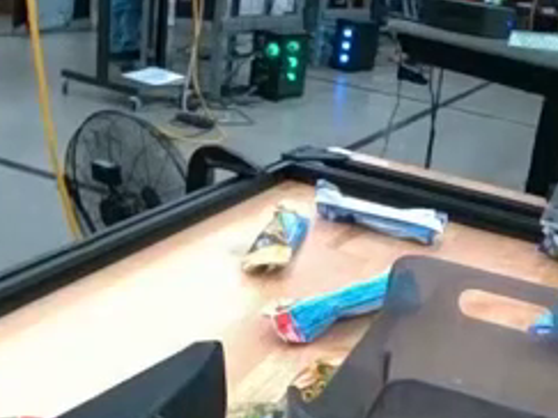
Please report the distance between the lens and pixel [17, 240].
Its depth is about 258.7 cm.
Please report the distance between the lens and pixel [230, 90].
Its depth is about 439.1 cm.
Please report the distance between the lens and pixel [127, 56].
Its depth is about 441.7 cm.
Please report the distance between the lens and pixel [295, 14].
Its depth is about 467.8 cm.
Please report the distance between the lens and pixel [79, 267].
Its depth is about 55.5 cm.
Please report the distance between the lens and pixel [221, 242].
Its depth is about 64.4 cm.
